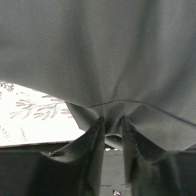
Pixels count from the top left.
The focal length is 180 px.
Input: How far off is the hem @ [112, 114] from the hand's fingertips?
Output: 0.01 m
